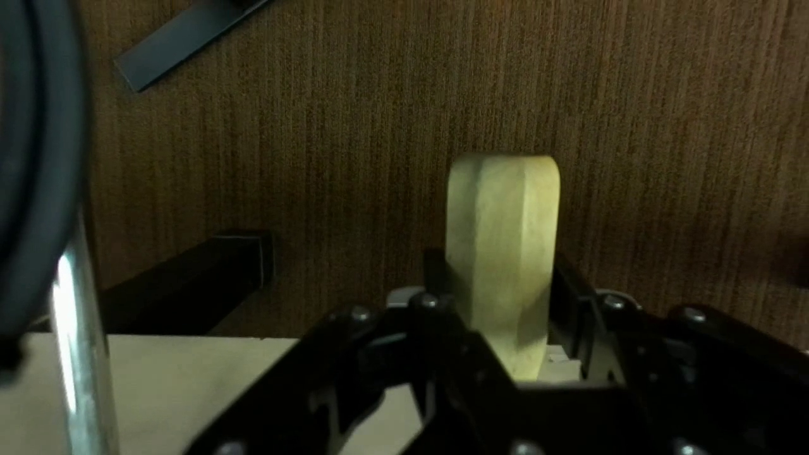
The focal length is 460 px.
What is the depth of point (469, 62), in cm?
92.5
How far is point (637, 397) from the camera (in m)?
0.084
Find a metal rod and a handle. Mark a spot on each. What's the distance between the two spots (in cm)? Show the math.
Metal rod: at (81, 354), depth ~ 16.0 cm
Handle: at (502, 222), depth ~ 13.1 cm
Gap in the image plane ~ 14.6 cm
Depth gap = 16.0 - 13.1 = 2.9 cm
Total distance = sqrt(gap in the image plane**2 + depth gap**2) = sqrt(14.6**2 + 2.9**2) = 14.9 cm
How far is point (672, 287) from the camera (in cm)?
102.8
